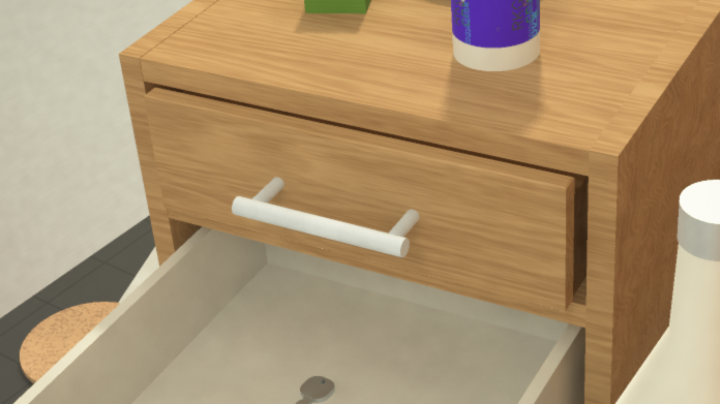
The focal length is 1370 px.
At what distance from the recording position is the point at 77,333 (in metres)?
0.959

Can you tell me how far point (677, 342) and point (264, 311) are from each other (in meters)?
0.440

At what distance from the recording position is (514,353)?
88.2cm

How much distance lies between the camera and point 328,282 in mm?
961

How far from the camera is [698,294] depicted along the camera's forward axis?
20.59 inches

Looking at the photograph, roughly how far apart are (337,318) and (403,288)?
5.0 cm

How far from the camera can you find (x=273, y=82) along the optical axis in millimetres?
792

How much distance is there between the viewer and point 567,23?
0.827m

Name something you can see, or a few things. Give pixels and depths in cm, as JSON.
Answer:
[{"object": "key", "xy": [310, 395], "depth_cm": 85.9}]

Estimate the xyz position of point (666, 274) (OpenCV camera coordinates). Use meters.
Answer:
(0.190, 0.045, 0.846)

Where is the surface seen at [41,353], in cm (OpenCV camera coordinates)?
(-21.8, 10.4, 94.2)

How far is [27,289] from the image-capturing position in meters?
2.505

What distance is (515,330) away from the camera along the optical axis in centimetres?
90.2

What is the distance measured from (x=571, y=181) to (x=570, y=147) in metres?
0.019

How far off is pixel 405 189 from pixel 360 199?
3.3 centimetres
